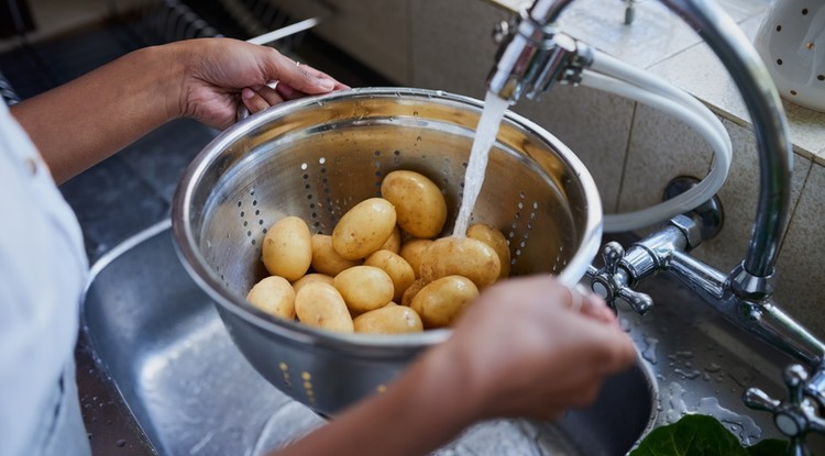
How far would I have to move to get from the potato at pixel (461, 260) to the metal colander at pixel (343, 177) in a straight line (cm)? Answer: 13.1
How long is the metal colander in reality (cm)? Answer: 28.2
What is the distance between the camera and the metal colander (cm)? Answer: 80.9
